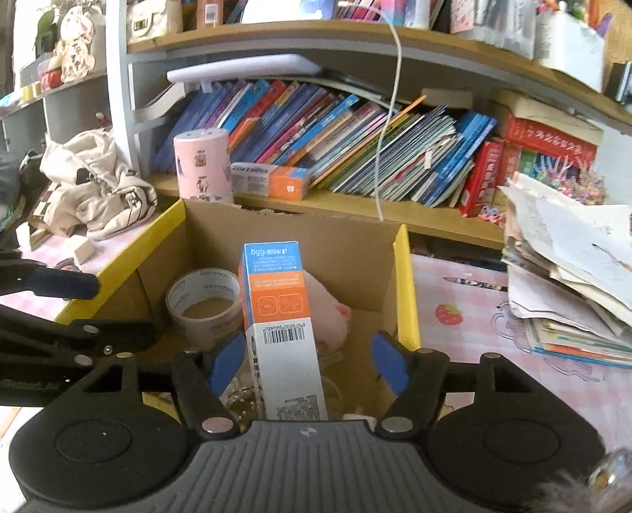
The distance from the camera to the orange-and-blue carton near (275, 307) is 0.204 m.
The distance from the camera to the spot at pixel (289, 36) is 0.398 m.
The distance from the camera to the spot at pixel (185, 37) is 0.367 m.
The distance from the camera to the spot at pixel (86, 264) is 0.392 m.
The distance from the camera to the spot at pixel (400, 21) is 0.320 m.
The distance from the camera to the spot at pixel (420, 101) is 0.403 m.
